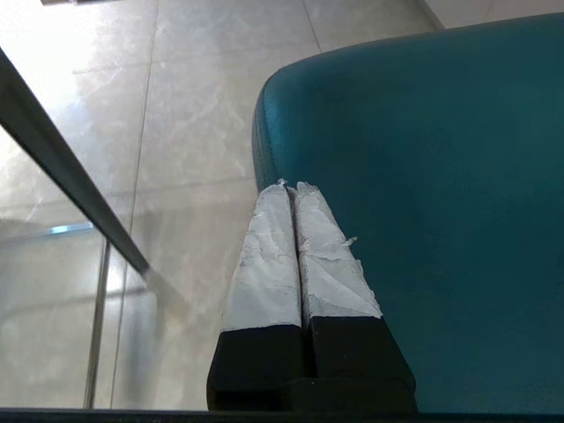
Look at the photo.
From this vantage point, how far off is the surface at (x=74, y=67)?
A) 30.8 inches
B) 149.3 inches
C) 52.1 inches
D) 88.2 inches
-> C
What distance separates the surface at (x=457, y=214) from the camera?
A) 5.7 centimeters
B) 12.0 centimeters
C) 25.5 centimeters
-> C
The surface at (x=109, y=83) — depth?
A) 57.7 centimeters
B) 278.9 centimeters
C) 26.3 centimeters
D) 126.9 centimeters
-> D
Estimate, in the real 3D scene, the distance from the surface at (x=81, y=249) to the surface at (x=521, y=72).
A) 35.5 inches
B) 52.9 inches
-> A
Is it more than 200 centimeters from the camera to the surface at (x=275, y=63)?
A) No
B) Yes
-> A
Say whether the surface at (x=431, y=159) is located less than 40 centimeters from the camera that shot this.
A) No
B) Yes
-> B
